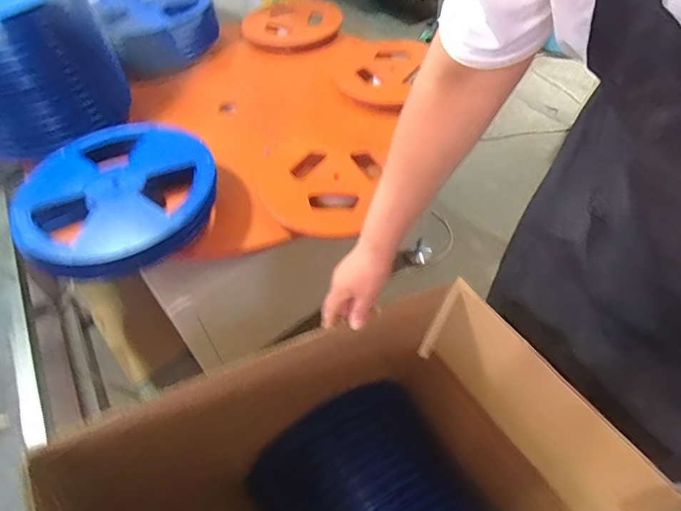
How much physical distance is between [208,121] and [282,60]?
256 millimetres

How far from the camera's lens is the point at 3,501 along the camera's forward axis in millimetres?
551

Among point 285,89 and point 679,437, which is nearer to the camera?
point 679,437

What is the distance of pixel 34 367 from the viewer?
0.660 metres

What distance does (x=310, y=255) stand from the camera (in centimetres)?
88.5

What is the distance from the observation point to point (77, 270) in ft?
2.066

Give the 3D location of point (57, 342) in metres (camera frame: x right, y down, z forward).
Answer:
(-0.699, 0.215, 1.113)

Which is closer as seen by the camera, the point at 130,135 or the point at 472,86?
the point at 472,86

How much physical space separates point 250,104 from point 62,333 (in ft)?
2.412

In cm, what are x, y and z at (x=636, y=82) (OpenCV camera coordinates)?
(16.4, -9.6, 25.0)

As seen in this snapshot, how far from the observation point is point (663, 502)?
50.0 cm

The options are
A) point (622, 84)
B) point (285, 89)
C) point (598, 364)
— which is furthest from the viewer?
point (285, 89)

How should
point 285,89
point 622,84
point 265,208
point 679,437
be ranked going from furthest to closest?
1. point 285,89
2. point 265,208
3. point 679,437
4. point 622,84

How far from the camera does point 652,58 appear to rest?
0.743 feet

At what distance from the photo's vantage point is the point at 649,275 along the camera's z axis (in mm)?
508

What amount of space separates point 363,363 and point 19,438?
50.1cm

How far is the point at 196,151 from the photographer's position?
2.485 ft

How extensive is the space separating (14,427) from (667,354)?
0.822m

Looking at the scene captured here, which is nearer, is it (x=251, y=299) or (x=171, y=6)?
(x=251, y=299)

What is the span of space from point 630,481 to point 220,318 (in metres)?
0.653

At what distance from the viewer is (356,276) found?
0.524 m

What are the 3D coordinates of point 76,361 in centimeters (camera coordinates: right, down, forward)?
(-66.1, 26.5, 112.8)

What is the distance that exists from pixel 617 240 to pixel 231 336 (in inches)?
25.73
